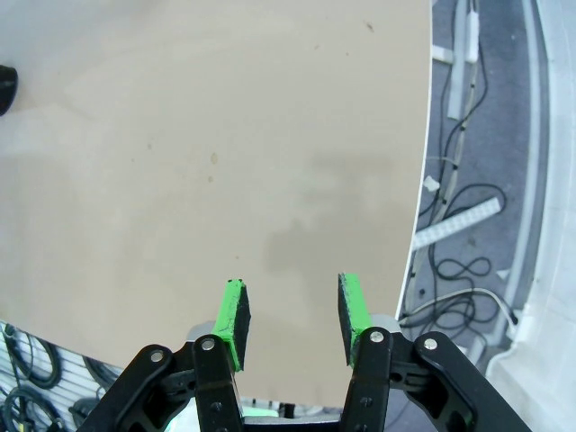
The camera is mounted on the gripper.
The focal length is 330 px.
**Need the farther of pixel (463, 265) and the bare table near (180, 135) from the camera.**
pixel (463, 265)

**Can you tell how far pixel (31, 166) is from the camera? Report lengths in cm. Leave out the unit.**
34.4

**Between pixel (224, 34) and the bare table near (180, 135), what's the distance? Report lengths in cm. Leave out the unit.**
12.5

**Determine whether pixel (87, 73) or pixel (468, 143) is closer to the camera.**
pixel (87, 73)

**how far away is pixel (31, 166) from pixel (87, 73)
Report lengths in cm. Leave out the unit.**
14.9

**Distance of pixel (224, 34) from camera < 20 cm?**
No

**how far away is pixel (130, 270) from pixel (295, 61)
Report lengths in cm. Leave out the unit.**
30.6

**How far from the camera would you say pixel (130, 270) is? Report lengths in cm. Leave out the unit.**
35.9

